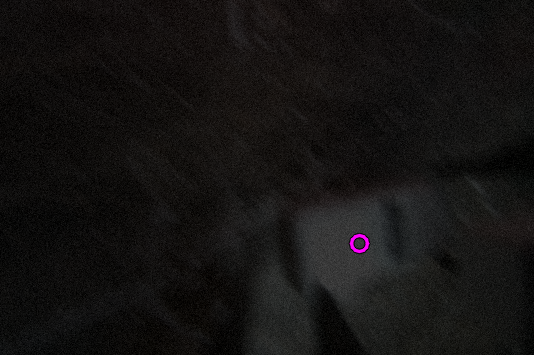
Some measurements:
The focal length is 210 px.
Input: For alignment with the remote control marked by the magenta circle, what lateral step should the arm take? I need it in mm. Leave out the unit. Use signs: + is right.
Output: 51
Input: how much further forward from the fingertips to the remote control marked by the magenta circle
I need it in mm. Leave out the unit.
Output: 36
